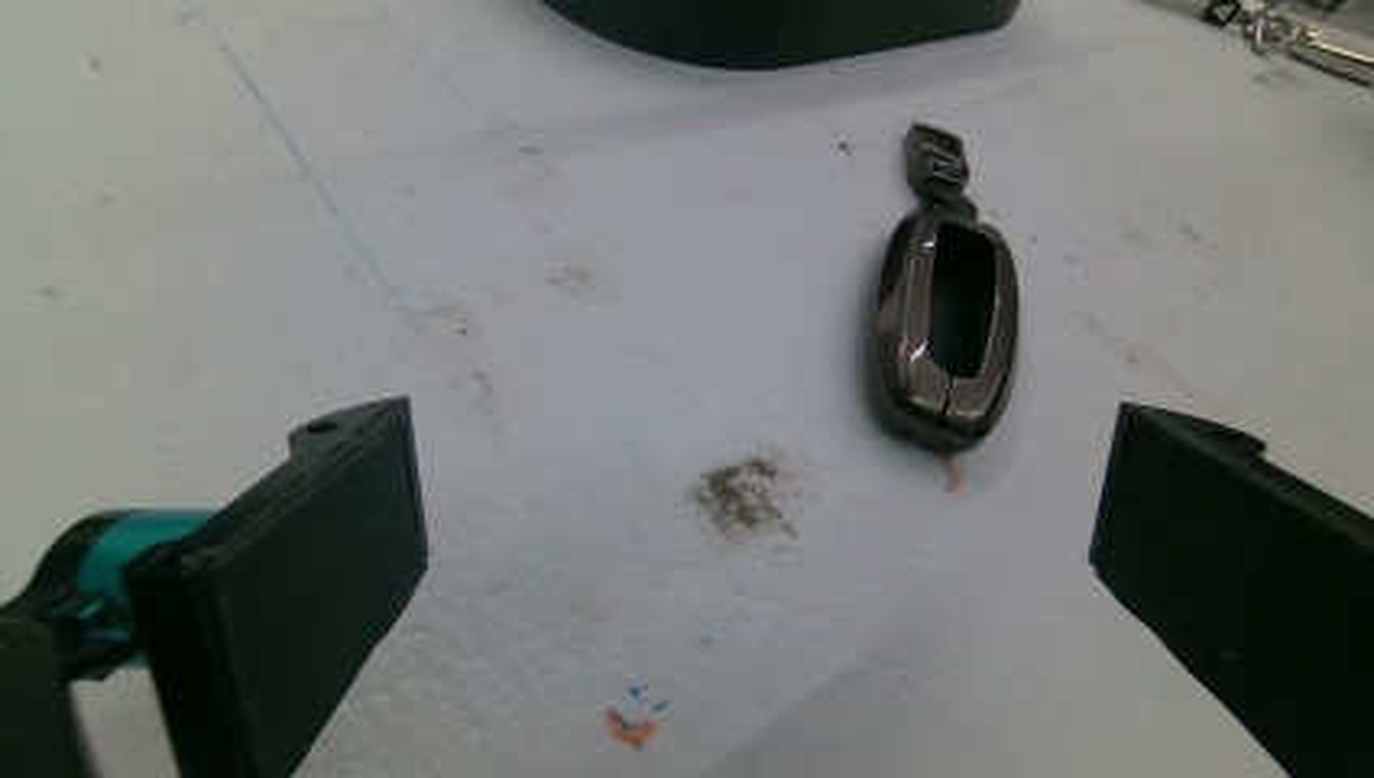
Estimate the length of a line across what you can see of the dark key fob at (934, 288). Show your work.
Physical span ≈ 4.0 cm
Opposite edges: (878, 283), (1017, 296)
Span in pixels = √((1017 - 878)² + (296 - 283)²) = 140 px
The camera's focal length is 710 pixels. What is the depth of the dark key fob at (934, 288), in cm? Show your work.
Distance = focal length × physical span / span in pixels = 710 × 4.0 / 140 = 20.3 cm
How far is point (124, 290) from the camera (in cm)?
15.6
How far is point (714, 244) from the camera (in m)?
0.210
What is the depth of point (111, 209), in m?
0.169
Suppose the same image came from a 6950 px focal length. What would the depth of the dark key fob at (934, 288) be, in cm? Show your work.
Distance = focal length × physical span / span in pixels = 6950 × 4.0 / 140 = 198.6 cm
